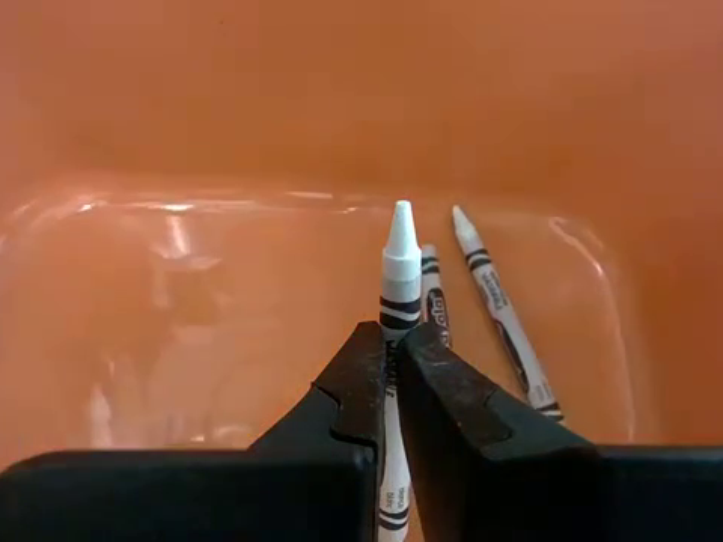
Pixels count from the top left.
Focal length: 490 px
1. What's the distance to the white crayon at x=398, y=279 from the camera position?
4 inches
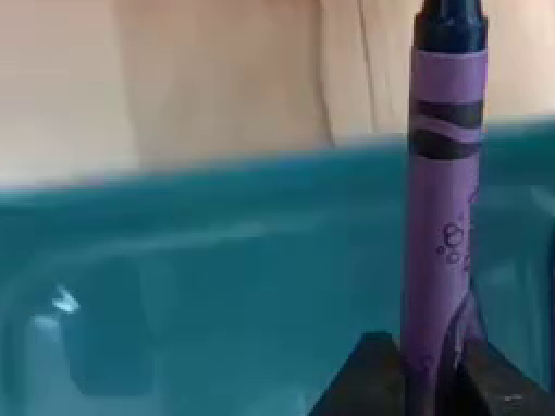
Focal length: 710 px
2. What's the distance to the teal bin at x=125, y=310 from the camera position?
8 inches
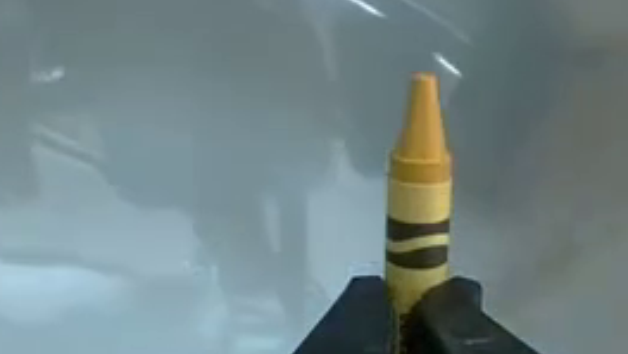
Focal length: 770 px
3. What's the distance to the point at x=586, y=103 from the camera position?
6 inches
